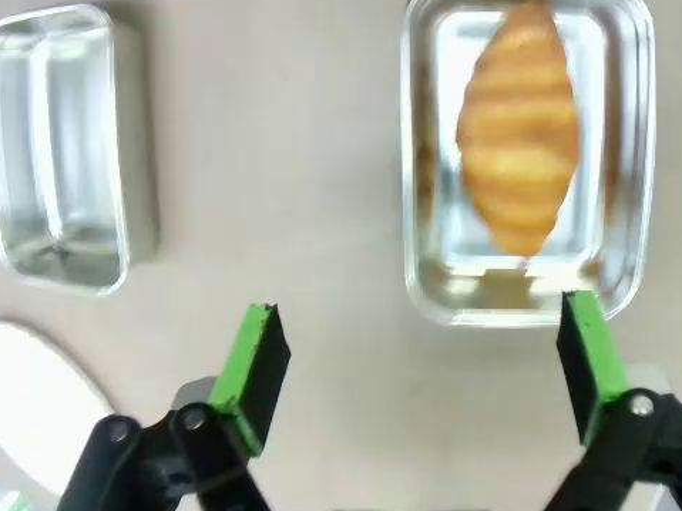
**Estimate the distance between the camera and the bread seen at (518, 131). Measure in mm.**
256

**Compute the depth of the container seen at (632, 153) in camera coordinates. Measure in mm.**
260

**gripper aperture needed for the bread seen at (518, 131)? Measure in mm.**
64

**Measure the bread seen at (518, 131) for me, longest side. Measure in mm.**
136

